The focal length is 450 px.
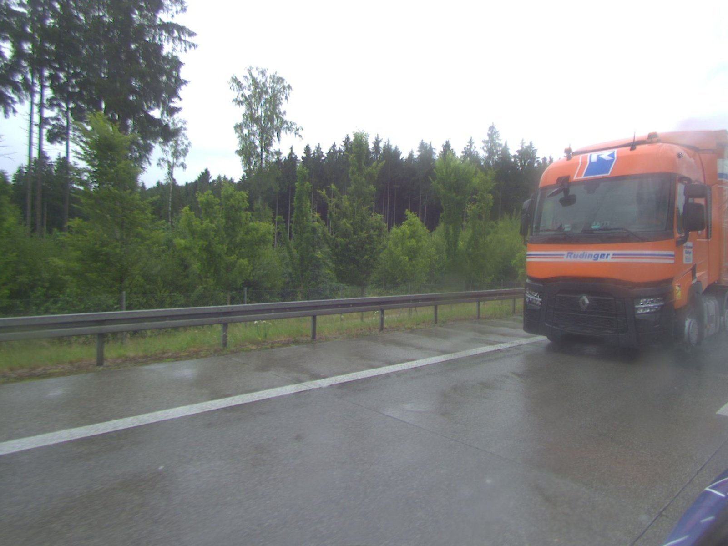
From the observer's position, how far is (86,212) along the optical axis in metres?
9.77

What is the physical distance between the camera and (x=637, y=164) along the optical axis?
7373mm

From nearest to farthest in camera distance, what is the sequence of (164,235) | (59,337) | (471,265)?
(59,337)
(164,235)
(471,265)

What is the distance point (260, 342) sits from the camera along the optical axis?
9624 millimetres

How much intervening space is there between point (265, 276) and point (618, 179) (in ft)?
83.7

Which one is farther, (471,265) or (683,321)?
(471,265)

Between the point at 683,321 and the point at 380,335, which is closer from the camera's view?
the point at 683,321

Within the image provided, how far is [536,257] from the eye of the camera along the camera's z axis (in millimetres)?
8499

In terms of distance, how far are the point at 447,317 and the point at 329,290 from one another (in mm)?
21600

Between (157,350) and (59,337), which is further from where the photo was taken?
(157,350)

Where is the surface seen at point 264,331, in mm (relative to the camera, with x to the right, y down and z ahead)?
(-2333, 1309, 10546)

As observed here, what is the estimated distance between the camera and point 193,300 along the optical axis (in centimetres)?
2586

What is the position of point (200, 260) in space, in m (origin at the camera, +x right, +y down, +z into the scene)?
(-4.03, -0.31, 11.09)

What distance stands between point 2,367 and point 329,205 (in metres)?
9.18

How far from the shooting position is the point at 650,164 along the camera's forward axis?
7.23 meters

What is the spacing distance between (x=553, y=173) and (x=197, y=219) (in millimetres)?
8196

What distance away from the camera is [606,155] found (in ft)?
25.6

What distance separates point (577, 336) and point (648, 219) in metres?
2.26

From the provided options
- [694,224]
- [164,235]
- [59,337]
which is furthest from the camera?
[164,235]

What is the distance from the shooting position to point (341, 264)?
14.7m

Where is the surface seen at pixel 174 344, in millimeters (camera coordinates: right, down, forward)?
(-3878, 1407, 9173)

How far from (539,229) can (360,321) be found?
567 cm

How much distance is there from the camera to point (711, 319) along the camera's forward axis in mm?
7513
